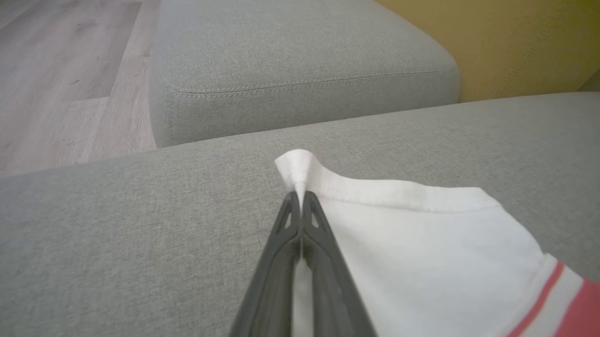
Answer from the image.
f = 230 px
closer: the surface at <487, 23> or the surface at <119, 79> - The surface at <487, 23>
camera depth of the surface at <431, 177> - 16.6 cm
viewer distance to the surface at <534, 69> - 39.5 cm
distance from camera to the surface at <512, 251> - 12.7 cm
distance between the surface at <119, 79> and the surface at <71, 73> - 22.8 cm
